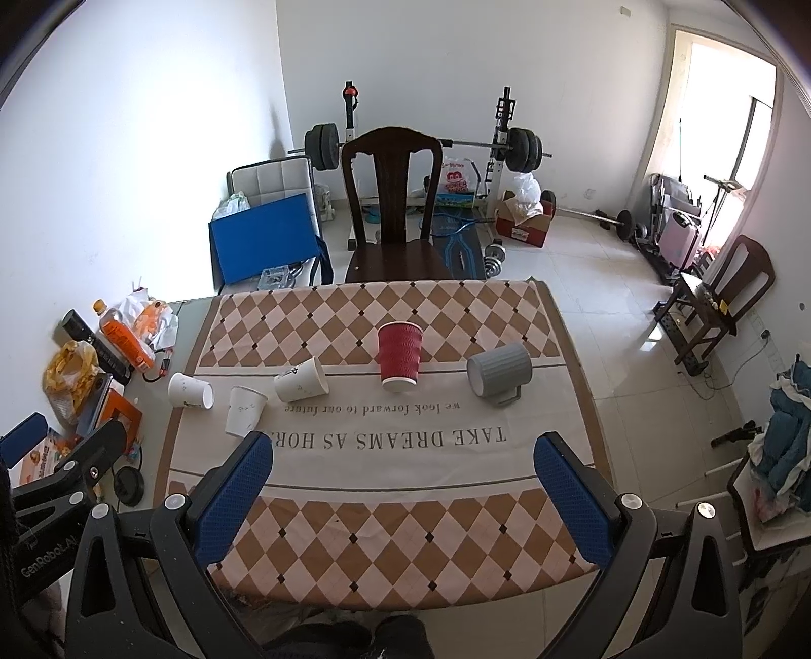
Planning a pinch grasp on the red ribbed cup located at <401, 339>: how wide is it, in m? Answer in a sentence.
The red ribbed cup located at <401, 339> has a width of 0.08 meters.
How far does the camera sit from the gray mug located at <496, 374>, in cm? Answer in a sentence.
The depth of the gray mug located at <496, 374> is 54 centimeters.
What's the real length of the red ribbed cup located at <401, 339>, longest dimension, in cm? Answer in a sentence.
Lengthwise, the red ribbed cup located at <401, 339> comes in at around 13 centimeters.
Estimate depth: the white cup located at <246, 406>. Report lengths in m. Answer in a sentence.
The camera sees the white cup located at <246, 406> at a depth of 0.51 meters.
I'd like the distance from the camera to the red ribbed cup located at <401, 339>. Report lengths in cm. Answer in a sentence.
Looking through the camera, the red ribbed cup located at <401, 339> is about 58 centimeters away.
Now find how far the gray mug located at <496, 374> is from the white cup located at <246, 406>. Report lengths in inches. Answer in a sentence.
Between the white cup located at <246, 406> and the gray mug located at <496, 374>, the distance is 18 inches.
